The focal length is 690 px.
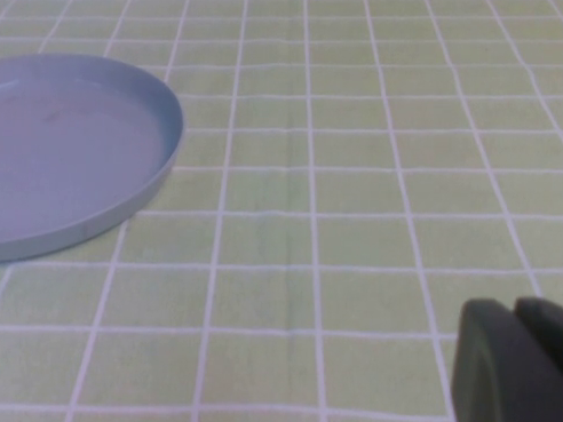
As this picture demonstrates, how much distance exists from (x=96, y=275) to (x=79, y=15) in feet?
1.04

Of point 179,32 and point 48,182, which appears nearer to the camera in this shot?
point 48,182

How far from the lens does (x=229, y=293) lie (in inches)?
12.87

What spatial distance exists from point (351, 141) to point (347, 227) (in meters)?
0.08

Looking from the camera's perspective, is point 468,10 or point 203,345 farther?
point 468,10

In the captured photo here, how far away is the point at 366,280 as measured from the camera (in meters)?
0.34

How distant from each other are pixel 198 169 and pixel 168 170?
21 millimetres

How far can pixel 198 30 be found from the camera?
0.55 m

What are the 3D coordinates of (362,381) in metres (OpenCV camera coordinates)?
(0.033, 0.071, 0.289)

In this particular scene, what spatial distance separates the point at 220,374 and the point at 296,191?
5.21 inches

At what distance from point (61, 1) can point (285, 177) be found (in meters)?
0.32

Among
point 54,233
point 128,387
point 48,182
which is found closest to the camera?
point 128,387

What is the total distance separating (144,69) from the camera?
0.50 metres

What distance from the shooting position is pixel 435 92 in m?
0.48

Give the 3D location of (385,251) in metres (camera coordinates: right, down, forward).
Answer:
(0.052, 0.020, 0.352)

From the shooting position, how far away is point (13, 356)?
29.6 centimetres

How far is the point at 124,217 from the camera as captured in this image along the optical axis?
36.4 cm

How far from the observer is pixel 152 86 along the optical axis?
45.2 cm

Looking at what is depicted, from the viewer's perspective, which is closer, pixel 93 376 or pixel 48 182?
pixel 93 376

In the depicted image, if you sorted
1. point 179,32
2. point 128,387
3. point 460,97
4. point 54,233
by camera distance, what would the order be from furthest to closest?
point 179,32 → point 460,97 → point 54,233 → point 128,387

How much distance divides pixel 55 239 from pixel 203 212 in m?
0.08

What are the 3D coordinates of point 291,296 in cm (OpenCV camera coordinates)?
(0.5, 4.0, 32.6)

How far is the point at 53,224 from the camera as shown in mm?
361
